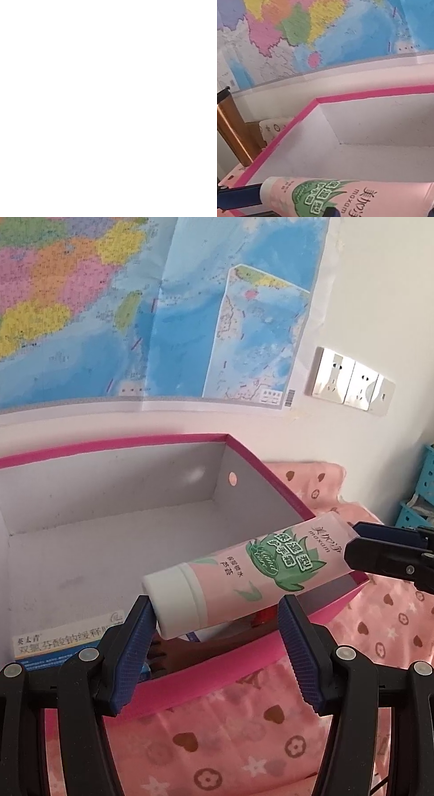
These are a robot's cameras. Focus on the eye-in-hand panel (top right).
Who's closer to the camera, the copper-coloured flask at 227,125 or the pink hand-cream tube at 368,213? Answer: The pink hand-cream tube.
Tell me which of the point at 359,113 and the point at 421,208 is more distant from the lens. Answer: The point at 359,113.
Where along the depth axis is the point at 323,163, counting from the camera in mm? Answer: 430 millimetres.
